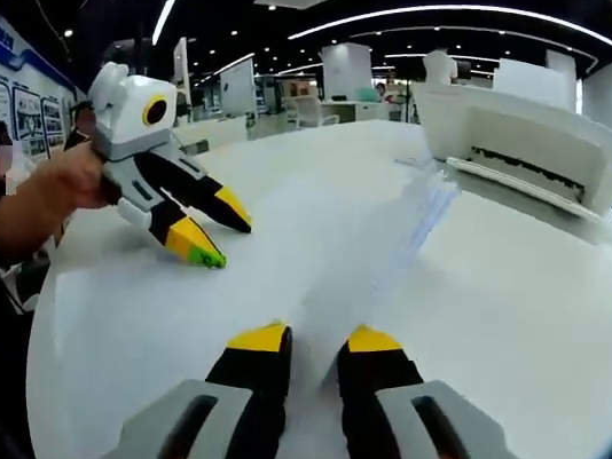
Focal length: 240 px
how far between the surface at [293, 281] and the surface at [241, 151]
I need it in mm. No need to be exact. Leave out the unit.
477

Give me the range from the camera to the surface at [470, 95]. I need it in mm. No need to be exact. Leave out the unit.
256

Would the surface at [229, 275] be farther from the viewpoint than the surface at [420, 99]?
no

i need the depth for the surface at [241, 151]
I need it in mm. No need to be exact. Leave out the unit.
556

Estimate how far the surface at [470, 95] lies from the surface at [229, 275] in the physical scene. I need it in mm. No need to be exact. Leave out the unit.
390

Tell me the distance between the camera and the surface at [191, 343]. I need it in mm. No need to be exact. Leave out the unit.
119

